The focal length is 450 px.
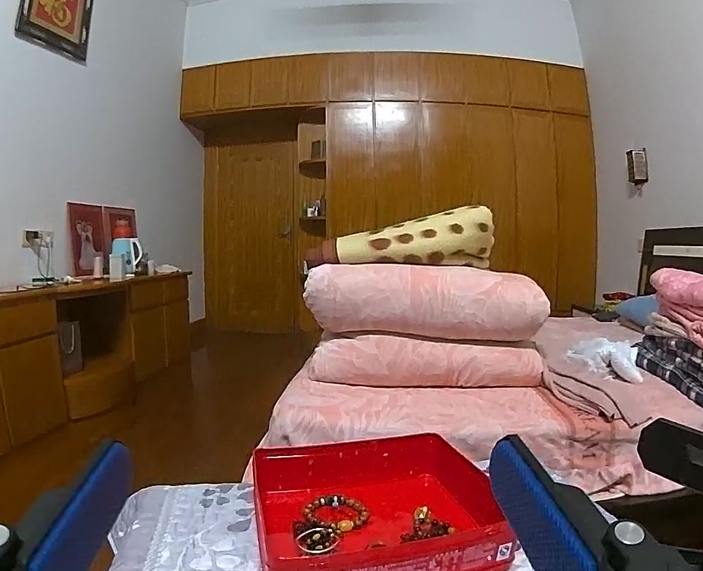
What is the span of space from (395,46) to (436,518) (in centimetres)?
372.7

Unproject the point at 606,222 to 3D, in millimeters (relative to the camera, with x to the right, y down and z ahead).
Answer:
(2069, -529, 3181)

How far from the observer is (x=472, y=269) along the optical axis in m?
1.18

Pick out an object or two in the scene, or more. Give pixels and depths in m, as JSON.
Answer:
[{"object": "wooden sideboard", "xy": [20, 348], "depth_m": 1.339}]

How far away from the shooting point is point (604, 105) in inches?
119.69

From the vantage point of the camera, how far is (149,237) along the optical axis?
123.42 inches

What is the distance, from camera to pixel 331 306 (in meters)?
1.13

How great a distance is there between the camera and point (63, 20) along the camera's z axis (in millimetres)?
1889

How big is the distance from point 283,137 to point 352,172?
90.9cm

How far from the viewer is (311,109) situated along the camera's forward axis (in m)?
3.55

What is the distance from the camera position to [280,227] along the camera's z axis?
13.090 feet

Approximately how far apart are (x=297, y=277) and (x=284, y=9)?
248.3 cm

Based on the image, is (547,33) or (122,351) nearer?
(122,351)

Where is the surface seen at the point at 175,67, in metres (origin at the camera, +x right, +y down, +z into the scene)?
(-1.484, -1.939, 3.370)

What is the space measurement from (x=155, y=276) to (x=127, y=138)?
3.768 feet

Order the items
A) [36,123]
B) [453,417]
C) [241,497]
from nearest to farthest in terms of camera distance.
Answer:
[241,497]
[453,417]
[36,123]

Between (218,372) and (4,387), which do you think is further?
(218,372)

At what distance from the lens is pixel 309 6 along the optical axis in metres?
3.42
